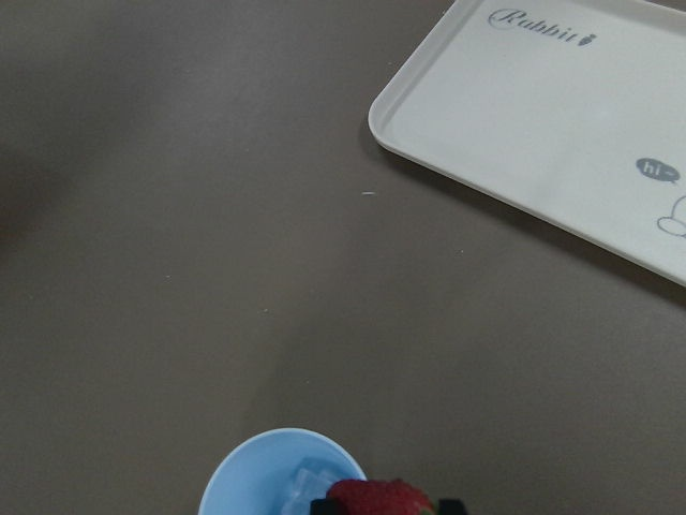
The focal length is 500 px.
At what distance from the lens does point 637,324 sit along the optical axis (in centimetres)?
29.6

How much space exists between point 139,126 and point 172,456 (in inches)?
10.90

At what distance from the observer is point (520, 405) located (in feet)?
0.938

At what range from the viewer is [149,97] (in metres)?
0.444

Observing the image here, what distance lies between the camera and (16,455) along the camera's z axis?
0.317 metres

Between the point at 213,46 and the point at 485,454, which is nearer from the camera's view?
the point at 485,454

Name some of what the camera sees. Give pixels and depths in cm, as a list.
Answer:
- strawberry (377, 499): 14.3 cm
- cup (258, 477): 24.6 cm

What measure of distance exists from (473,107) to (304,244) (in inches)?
6.64

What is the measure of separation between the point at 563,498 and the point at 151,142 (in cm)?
39.1

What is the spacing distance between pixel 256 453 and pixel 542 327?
0.183m

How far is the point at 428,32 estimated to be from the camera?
428 mm

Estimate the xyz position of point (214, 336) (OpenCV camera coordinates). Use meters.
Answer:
(-0.087, 0.054, 0.332)

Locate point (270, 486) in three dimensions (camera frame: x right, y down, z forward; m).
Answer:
(-0.038, 0.118, 0.254)

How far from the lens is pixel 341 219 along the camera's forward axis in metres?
0.358

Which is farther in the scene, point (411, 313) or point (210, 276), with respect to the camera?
point (210, 276)

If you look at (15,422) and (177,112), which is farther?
(177,112)

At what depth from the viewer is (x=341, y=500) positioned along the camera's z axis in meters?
0.146

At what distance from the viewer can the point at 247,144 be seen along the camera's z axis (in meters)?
0.402
